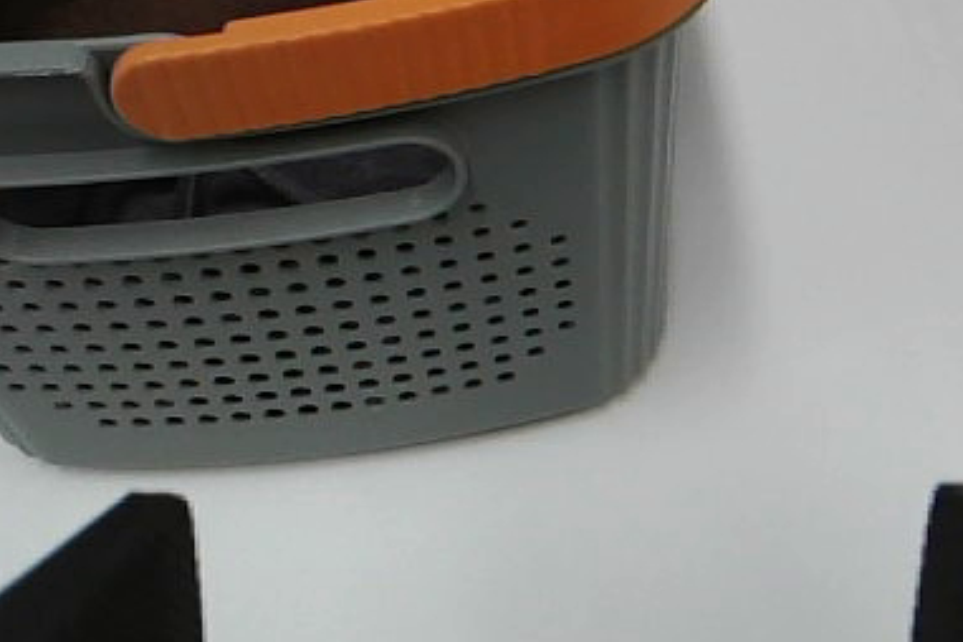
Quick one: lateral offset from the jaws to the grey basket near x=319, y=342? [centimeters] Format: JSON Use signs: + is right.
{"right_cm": -6.4}
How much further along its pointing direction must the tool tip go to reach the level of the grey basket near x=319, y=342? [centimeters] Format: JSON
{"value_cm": 22.4}
